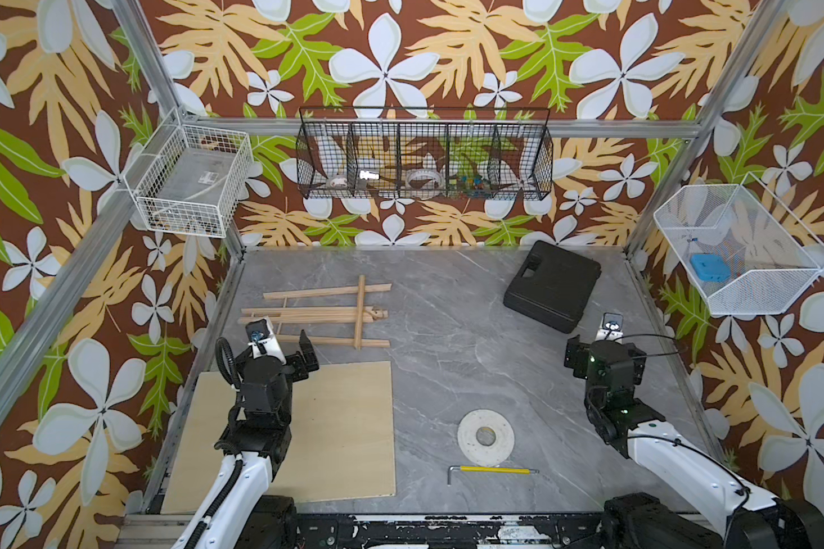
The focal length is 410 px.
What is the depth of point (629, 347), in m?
0.82
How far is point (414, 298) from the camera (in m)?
1.12
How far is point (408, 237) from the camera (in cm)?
124.8
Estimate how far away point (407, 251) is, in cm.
123.7
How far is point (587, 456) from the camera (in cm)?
86.5
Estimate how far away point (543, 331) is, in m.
1.06
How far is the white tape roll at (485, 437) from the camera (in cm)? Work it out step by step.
Actual size: about 12.3 cm
Edges: (465, 457), (505, 417)
Size in the image = sqrt((505 - 465)^2 + (457 - 417)^2) = 57 px
Depth = focal length * actual size / size in the image = 410 * 12.3 / 57 = 88.5 cm
